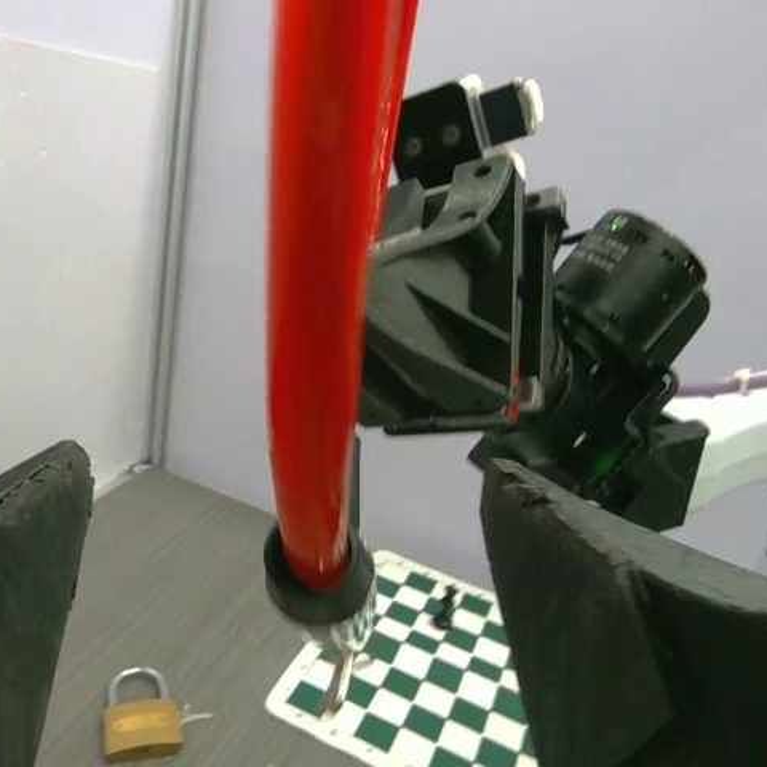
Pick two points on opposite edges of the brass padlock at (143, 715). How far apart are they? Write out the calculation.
Real size: about 7.0 cm
Endpoints: (104, 715), (181, 715)
Size in pixels = 181 - 104 = 77 px
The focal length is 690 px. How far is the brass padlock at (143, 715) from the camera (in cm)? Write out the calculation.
Distance from the camera = focal length * real size / size in pixels = 690 * 7.0 / 77 = 62.7 cm
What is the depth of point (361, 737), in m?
0.67
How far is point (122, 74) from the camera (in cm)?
84.2
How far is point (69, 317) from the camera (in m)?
0.87
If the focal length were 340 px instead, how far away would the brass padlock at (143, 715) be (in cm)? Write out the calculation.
Distance from the camera = focal length * real size / size in pixels = 340 * 7.0 / 77 = 30.9 cm
